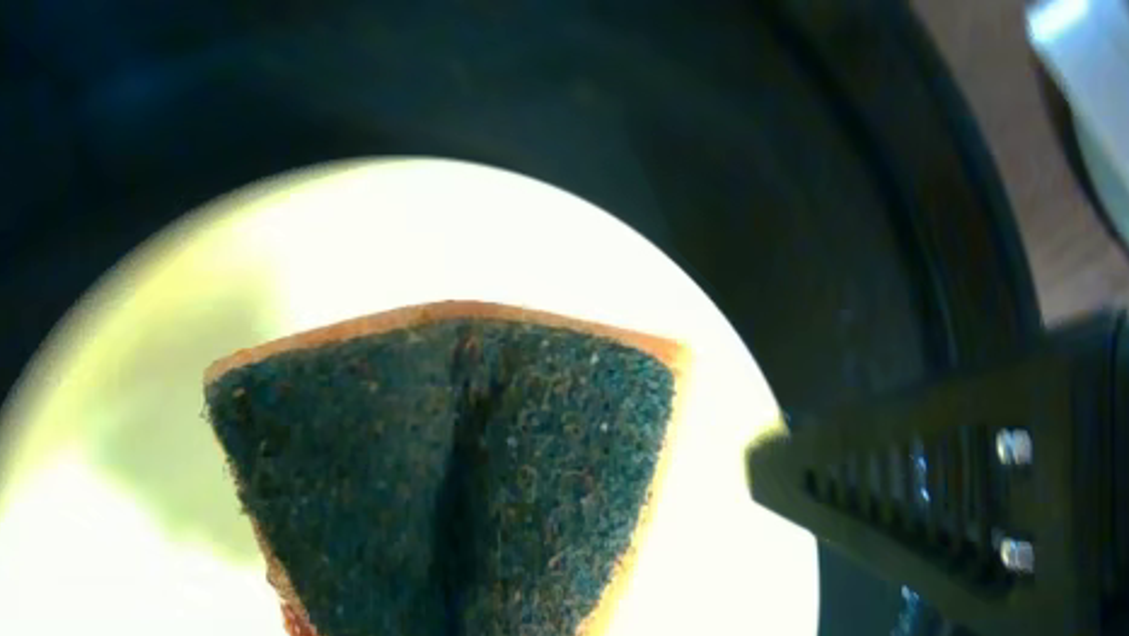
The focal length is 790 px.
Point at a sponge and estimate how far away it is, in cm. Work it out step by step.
Position in the image: (441, 431)
Edges: (298, 615), (656, 470)
Size in pixels = √((656 − 298)² + (615 − 470)²) = 386 px
Physical size ≈ 4.5 cm
Depth = focal length × physical size / size in pixels = 790 × 4.5 / 386 = 9.2 cm
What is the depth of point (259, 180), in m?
0.178
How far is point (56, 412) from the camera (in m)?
0.157
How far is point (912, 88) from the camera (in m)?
0.247
